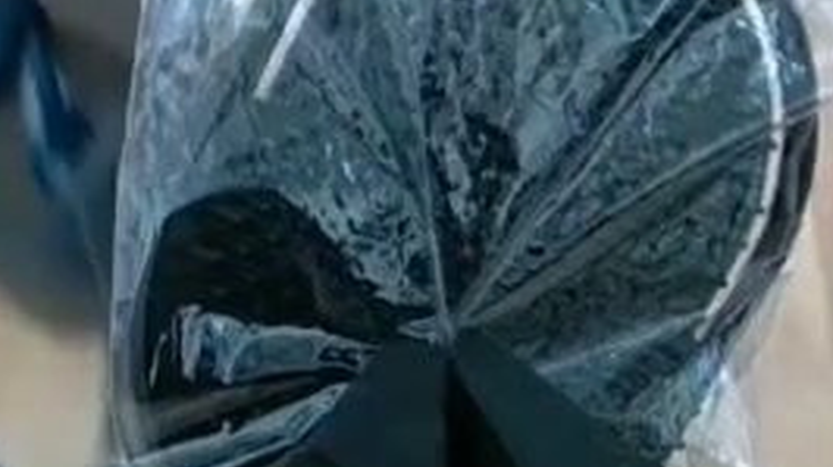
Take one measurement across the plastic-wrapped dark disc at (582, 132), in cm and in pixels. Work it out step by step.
Physical span ≈ 7.5 cm
Edge pixels: (200, 130), (813, 134)
Apparent span = sqrt((813 - 200)^2 + (134 - 130)^2) = 613 px
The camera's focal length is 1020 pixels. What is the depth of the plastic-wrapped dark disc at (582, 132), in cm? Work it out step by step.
Depth = focal length * physical span / apparent span = 1020 * 7.5 / 613 = 12.5 cm
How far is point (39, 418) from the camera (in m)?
0.363
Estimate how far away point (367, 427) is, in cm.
8.0
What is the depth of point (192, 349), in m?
0.121
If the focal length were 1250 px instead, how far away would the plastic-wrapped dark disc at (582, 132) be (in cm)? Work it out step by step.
Depth = focal length * physical span / apparent span = 1250 * 7.5 / 613 = 15.3 cm
